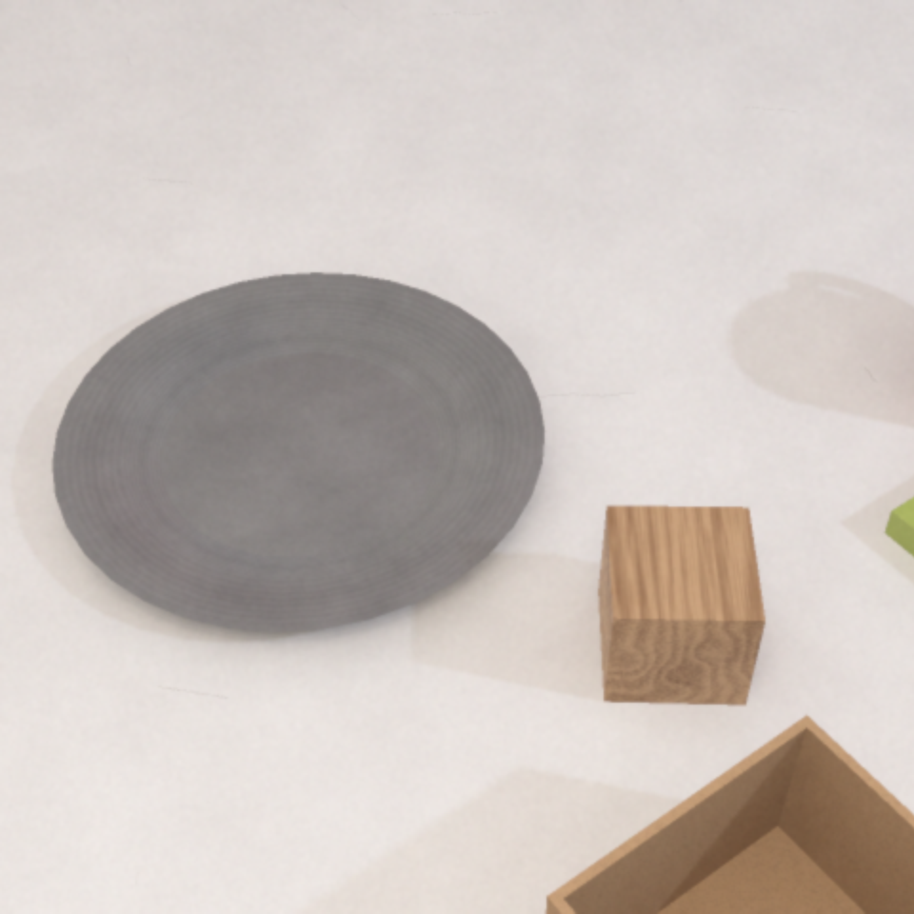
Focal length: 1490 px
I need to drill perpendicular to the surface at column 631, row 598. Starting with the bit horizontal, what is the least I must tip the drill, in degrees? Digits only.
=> 90
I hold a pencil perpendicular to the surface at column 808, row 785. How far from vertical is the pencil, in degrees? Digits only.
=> 90
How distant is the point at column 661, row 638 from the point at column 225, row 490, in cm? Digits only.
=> 21.9
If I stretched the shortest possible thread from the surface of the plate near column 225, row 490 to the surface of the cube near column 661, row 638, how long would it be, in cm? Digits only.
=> 4.3
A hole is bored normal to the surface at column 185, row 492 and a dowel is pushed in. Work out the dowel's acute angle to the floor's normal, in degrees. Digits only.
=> 0
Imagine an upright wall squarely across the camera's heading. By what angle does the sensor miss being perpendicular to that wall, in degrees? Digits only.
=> 43
